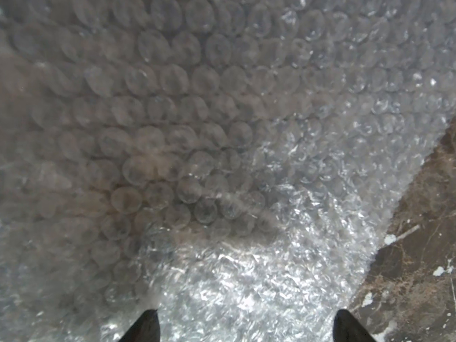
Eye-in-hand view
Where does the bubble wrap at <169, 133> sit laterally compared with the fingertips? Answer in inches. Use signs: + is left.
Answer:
1.1
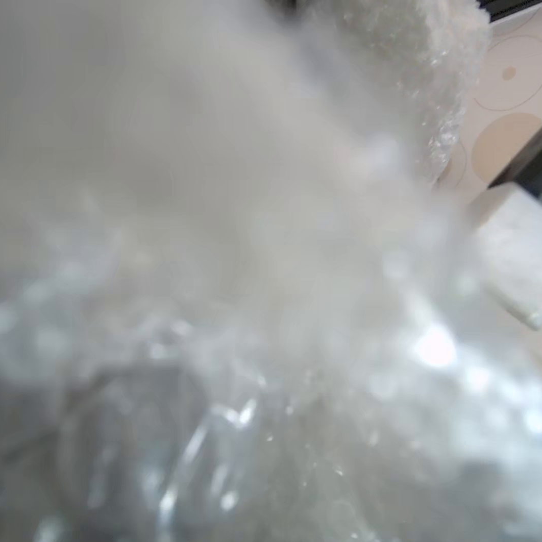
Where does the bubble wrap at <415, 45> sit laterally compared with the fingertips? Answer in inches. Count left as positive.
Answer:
-2.5
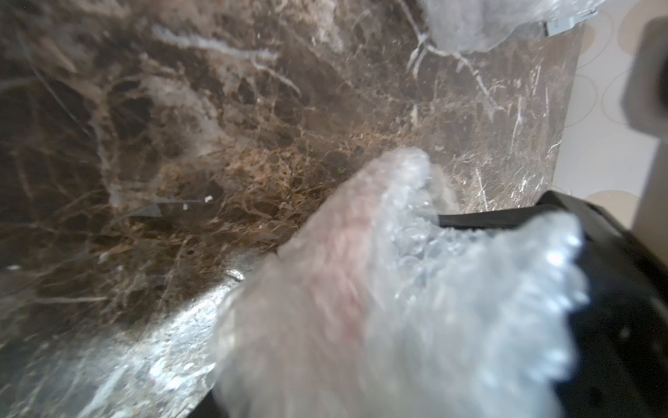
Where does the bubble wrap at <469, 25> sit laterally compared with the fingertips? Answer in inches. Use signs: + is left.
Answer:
-3.4
